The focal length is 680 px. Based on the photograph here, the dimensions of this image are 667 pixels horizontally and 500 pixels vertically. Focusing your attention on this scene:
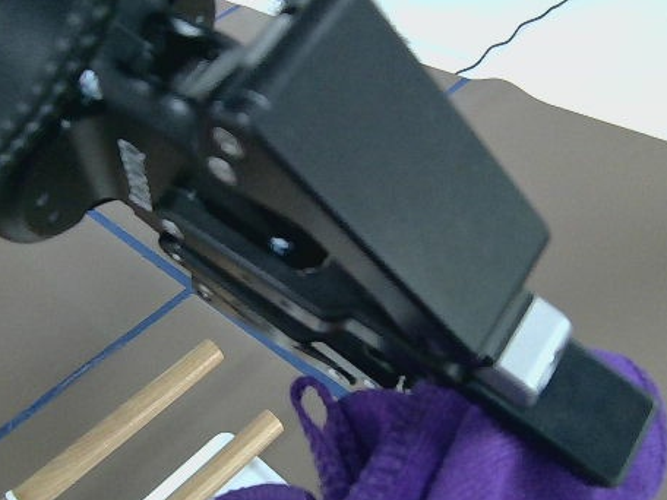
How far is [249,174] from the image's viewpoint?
0.360 ft

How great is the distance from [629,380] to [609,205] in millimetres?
485

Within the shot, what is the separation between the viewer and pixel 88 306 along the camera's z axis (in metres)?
0.588

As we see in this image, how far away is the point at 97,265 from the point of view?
2.051 feet

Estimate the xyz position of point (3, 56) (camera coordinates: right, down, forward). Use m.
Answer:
(-0.057, -0.034, 0.117)

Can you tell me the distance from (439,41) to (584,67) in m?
0.221

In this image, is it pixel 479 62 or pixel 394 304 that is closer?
pixel 394 304

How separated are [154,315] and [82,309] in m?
0.069

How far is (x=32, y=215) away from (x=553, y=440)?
118mm

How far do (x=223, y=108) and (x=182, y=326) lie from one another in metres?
0.478

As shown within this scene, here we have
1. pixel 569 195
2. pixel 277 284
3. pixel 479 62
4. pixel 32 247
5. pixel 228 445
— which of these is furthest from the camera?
pixel 479 62

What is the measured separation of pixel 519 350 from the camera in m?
0.131

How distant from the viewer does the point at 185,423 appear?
487mm

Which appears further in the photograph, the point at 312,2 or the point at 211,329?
the point at 211,329

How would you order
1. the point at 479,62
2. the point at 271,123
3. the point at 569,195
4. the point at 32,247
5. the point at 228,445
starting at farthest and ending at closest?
the point at 479,62 → the point at 32,247 → the point at 569,195 → the point at 228,445 → the point at 271,123

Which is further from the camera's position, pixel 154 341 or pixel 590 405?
pixel 154 341

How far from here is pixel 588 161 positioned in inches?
25.22

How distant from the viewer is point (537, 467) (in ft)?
0.469

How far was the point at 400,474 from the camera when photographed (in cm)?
13.9

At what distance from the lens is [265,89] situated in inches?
3.84

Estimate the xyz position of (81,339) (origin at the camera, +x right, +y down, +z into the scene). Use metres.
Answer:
(-0.212, 0.076, 0.560)

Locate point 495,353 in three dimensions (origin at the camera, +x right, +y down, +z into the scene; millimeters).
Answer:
(31, 20, 129)

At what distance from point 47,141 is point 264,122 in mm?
55
